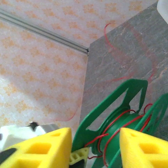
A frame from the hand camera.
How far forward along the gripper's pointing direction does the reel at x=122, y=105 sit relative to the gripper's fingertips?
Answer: ~159 mm
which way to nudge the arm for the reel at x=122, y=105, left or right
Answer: right
